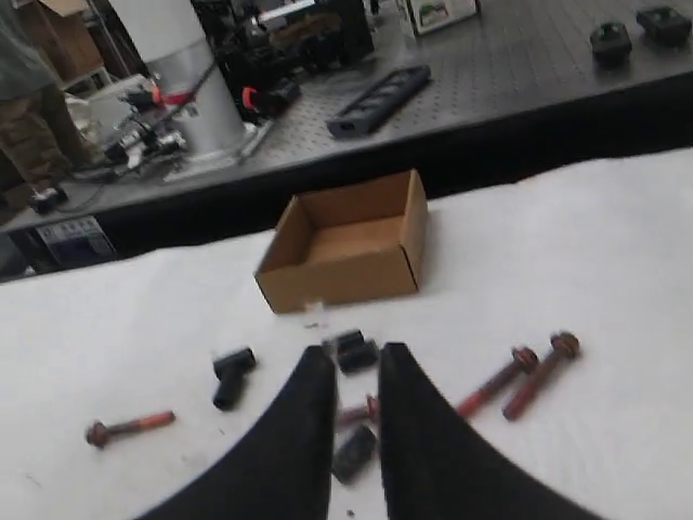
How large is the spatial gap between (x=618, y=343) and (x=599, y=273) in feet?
0.26

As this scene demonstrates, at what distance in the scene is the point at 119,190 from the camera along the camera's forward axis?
0.80 m

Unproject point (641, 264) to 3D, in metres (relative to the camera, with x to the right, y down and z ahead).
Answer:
(0.233, 0.022, 0.435)

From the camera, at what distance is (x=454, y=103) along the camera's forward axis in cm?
70.3

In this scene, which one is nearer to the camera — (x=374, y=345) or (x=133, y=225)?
(x=374, y=345)

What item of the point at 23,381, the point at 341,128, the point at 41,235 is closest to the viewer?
the point at 23,381

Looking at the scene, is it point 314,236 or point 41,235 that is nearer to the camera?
point 314,236

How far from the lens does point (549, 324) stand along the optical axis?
41.0cm

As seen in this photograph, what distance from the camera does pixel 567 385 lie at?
1.181 feet

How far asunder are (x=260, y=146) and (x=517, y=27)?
0.49 meters

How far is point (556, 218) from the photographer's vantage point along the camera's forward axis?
52.3cm

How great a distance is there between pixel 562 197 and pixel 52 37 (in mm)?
3541

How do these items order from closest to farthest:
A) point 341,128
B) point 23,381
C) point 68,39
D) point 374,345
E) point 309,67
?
point 374,345 → point 23,381 → point 341,128 → point 309,67 → point 68,39

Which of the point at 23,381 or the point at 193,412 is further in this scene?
the point at 23,381

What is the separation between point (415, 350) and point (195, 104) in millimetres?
490

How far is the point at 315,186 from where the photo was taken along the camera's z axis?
0.70 metres

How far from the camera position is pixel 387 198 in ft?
2.00

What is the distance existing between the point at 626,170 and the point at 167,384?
0.49 meters

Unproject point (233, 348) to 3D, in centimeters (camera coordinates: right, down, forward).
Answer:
(-10.8, 10.1, 49.5)

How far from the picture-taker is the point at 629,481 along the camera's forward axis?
0.30 meters

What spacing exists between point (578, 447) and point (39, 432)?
437mm

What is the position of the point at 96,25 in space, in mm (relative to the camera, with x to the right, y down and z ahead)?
(-1633, -1364, 3491)

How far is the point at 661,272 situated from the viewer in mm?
422
